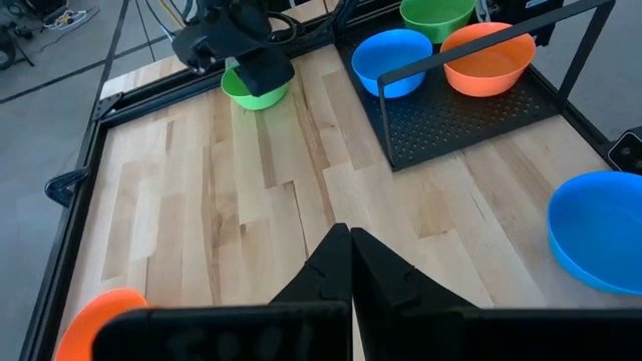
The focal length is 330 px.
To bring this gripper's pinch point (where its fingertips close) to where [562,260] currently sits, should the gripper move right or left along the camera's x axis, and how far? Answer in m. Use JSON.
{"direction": "right", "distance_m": 0.220}

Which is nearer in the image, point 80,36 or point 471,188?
point 471,188

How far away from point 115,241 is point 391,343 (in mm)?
553

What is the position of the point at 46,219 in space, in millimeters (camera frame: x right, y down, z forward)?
(-1680, 214, 1948)

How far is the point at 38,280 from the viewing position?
1710mm

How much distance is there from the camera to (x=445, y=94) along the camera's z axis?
0.478 m

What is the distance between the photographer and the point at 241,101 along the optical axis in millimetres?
553

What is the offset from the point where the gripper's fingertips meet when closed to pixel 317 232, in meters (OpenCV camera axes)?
(-0.018, 0.043, 0.309)

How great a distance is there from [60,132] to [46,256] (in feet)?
3.603

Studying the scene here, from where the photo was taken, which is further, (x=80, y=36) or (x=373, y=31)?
(x=80, y=36)

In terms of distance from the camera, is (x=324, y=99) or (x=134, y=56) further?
(x=134, y=56)

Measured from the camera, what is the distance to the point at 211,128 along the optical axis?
1.908 ft

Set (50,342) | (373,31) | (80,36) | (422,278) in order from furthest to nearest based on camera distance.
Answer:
(80,36), (373,31), (50,342), (422,278)

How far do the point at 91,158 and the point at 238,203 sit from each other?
338 mm

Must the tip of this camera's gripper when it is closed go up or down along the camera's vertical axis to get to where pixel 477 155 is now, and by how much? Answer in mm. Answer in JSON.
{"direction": "up", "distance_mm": 55}

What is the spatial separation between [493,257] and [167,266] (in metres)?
0.415

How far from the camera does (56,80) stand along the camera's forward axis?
288.1 cm

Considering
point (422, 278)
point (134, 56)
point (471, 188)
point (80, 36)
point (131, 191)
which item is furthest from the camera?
point (80, 36)

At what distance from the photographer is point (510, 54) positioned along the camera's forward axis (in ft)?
1.527

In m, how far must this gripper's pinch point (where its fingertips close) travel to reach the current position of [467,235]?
0.302

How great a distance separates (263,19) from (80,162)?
19.43 inches

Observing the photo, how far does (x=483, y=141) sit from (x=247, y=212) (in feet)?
1.098

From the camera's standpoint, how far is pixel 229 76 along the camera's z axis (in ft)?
1.923

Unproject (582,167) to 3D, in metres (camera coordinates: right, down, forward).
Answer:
(0.300, -0.018, 0.373)

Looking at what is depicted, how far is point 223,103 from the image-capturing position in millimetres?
611

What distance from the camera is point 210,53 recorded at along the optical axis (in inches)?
15.31

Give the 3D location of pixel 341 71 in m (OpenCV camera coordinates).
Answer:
(0.031, -0.198, 0.574)
